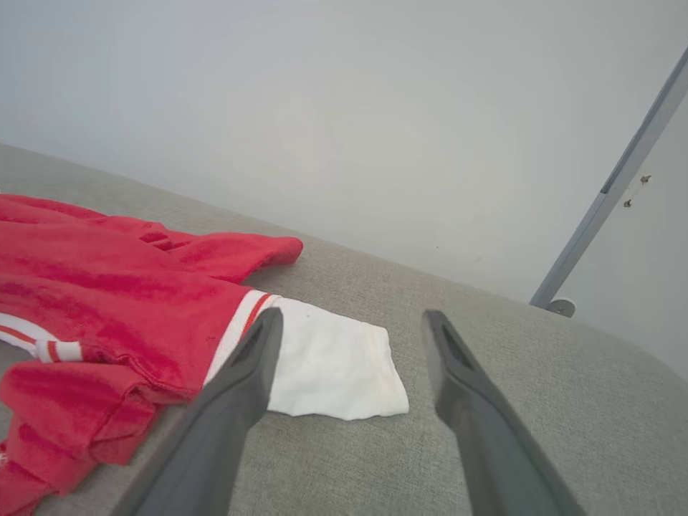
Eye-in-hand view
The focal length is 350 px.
Query: Please identify which of the grey metal post seen at (634, 158) and the surface at (153, 95) is nearest the camera.
Result: The grey metal post seen at (634, 158)
Query: What distance is the surface at (435, 477) from the camera at? [inches] Roughly is fine. Don't use digits.
Result: Eight inches
Query: Relative to the camera, is the pale wall seen at (318, 108) farther off than the surface at (676, 405)? (Y/N)
Result: Y
